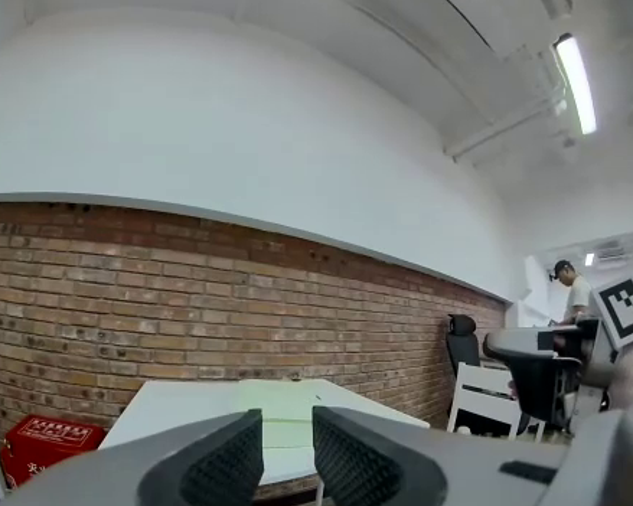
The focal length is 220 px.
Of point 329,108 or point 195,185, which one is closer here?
point 195,185

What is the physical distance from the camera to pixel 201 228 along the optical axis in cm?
87.3

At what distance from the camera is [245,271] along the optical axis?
3.021 feet

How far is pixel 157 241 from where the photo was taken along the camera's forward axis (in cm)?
76.3

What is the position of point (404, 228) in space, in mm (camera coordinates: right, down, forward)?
(546, -161, 1352)

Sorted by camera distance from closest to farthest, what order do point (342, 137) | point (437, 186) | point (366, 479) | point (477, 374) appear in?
point (366, 479)
point (477, 374)
point (342, 137)
point (437, 186)

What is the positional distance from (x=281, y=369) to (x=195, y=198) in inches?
32.11

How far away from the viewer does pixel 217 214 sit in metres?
0.816

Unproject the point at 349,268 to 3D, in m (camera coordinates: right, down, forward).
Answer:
(0.187, 0.087, 1.224)

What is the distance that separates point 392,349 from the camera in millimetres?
1246

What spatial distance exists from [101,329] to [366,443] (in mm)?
981

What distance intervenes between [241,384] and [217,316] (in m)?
0.299

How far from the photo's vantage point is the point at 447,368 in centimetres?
153.0

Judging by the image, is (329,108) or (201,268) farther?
(329,108)

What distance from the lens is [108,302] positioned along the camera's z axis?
1.956ft

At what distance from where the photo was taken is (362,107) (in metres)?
1.531

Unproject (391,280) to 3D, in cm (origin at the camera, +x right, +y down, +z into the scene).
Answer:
(48.5, 16.7, 138.2)

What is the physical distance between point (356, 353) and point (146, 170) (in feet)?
4.298

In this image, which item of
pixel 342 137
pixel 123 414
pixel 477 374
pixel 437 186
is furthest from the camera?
pixel 437 186

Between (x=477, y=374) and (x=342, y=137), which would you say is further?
(x=342, y=137)

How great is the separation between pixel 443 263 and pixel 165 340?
5.781ft

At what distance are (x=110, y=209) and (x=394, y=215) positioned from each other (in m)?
1.468

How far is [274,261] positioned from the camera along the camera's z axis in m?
1.006
